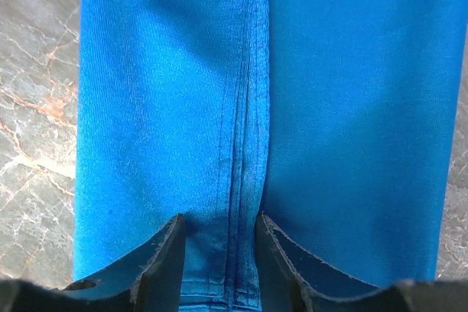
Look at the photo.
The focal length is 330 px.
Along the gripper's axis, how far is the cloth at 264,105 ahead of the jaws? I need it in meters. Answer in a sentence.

Along where the gripper points, the separation between its tips and the cloth at 264,105 is 0.038m.

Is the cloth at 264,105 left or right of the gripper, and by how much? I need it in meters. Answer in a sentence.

Measured sideways from the fingers, the position of the cloth at 264,105 is 0.020m right.

